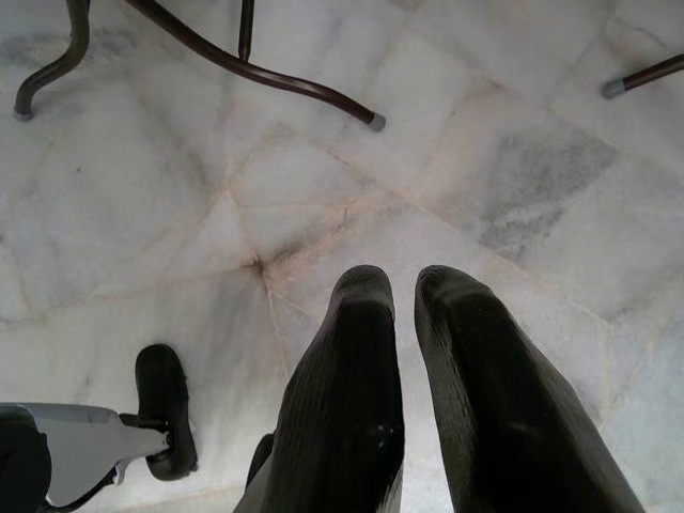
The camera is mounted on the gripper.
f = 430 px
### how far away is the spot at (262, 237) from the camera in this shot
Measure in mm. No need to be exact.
~697 millimeters

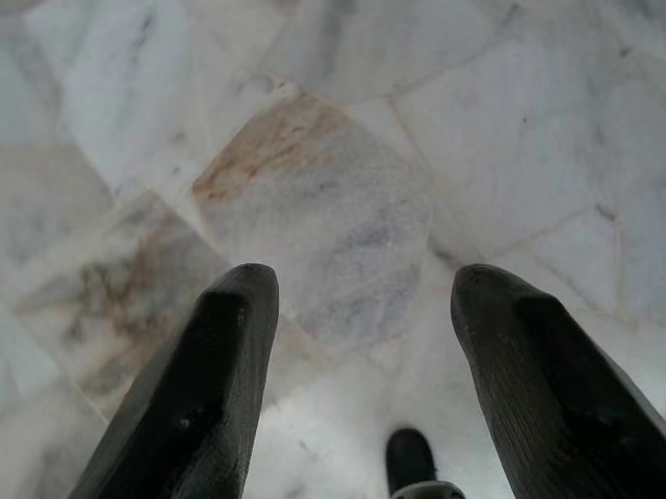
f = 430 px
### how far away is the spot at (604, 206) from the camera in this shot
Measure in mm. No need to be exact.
~677 millimeters

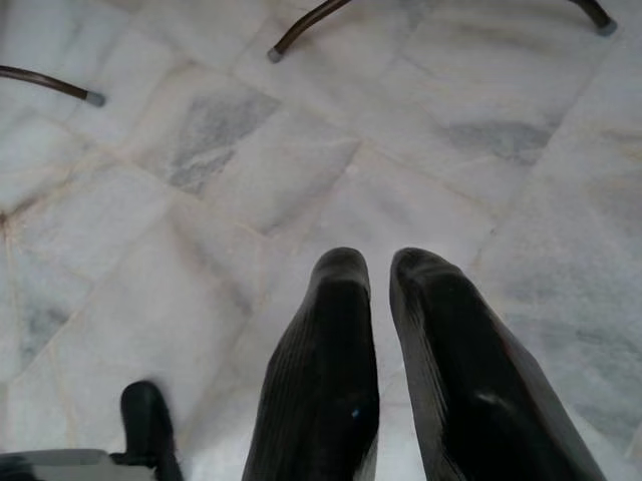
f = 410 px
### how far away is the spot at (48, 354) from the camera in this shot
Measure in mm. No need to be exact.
~712 millimeters

